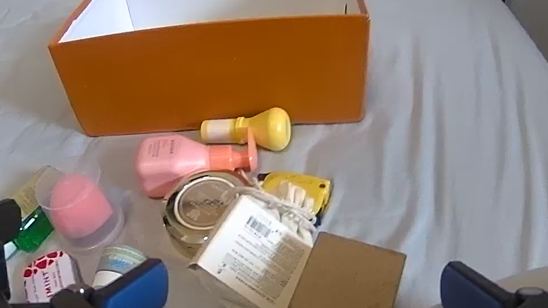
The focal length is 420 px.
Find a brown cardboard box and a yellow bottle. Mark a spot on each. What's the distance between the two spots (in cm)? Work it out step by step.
Brown cardboard box: pixel (347, 286), depth ≈ 26.0 cm
Yellow bottle: pixel (270, 128), depth ≈ 38.3 cm
Offset across the image ≈ 12.7 cm
Depth offset = 38.3 - 26.0 = 12.3 cm
Total distance = √(offset across the image² + depth offset²) = √(12.7² + 12.3²) = 17.7 cm
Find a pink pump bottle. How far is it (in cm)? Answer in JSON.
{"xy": [166, 158], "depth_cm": 35.0}
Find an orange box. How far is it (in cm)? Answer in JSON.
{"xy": [178, 42], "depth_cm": 33.6}
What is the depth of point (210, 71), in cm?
36.1
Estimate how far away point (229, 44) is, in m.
0.34
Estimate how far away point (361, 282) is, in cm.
26.1
